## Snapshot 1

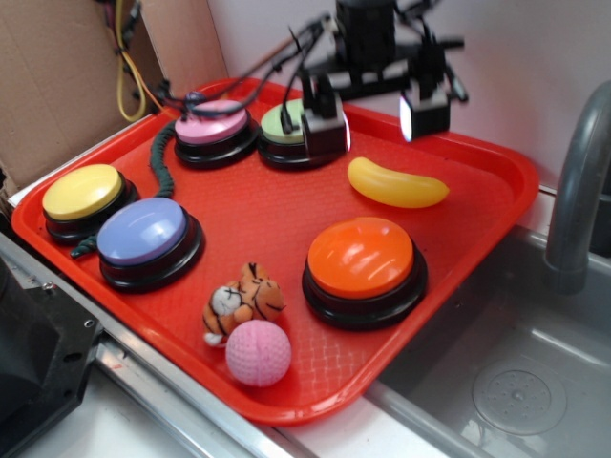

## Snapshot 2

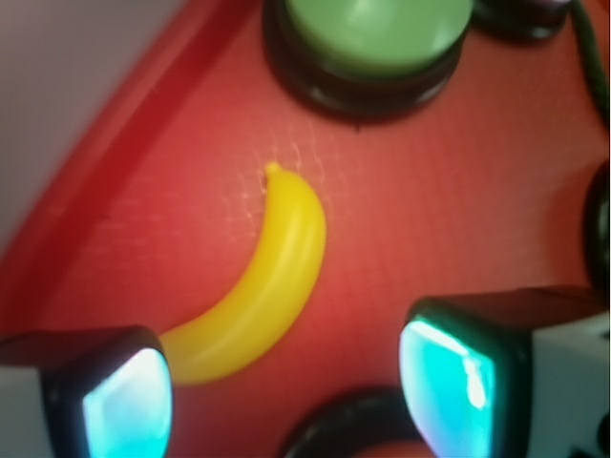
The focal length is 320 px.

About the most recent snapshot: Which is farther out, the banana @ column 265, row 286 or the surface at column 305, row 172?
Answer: The surface at column 305, row 172.
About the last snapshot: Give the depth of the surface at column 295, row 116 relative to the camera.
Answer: Around 12.7 centimeters.
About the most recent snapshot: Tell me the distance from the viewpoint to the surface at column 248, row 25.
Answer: Around 12.7 centimeters.
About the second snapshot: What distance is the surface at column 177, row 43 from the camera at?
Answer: Around 12.0 centimeters.
